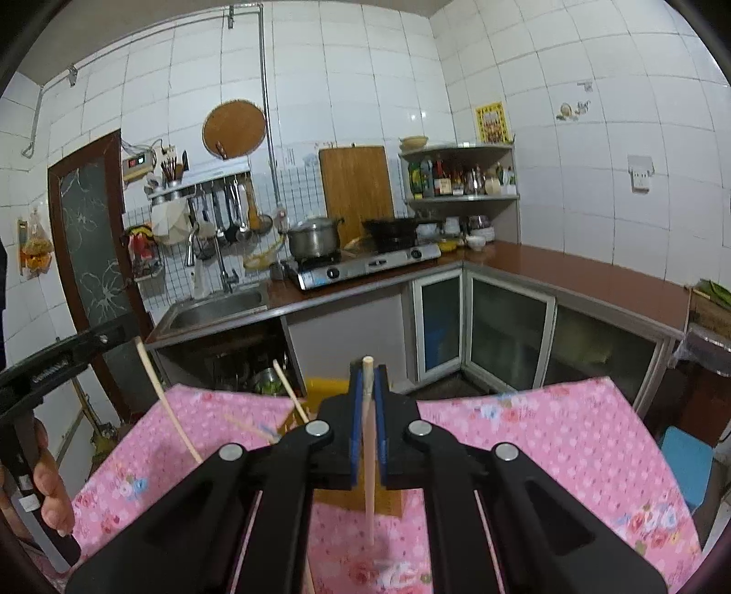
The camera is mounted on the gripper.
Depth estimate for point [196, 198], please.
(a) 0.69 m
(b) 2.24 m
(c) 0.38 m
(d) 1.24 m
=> d
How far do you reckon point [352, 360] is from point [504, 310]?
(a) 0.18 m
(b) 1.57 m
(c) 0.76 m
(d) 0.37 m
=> c
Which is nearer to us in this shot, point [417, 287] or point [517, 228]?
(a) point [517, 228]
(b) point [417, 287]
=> b
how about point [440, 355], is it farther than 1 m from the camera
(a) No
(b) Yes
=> b
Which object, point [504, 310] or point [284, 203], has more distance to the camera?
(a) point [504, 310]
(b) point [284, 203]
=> b
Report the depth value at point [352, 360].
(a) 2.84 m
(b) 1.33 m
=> b
